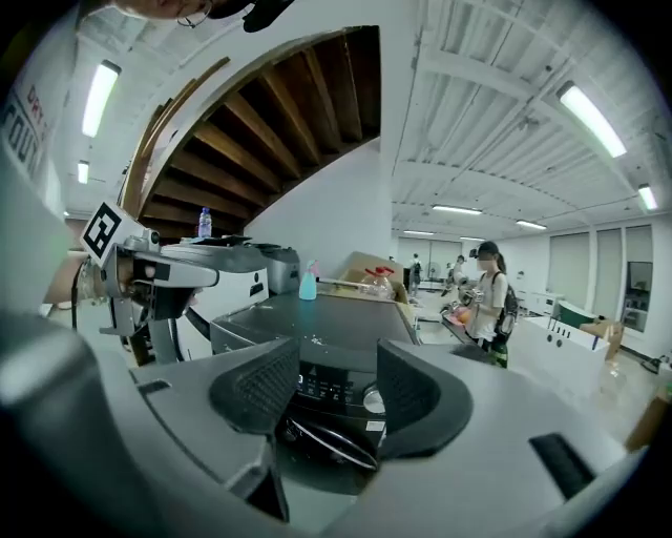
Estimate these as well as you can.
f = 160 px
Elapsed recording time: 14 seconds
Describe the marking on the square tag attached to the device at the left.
It is a black-and-white pattern of blocky shapes, like a fiducial marker.
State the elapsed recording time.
14 seconds
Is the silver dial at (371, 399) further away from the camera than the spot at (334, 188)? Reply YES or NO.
NO.
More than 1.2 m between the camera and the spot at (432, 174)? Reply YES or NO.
YES.
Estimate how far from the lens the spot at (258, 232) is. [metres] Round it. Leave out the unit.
1.9
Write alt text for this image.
Fisheye view from a gripper facing a black appliance beneath a curved wooden staircase in a white workspace.
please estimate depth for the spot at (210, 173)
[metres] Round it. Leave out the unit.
1.0
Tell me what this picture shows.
A wide fisheye view past two dark gripper jaws shows a black appliance with a silver knob, a wooden staircase overhead, another gripper-like device at the left, and people in a bright white room.
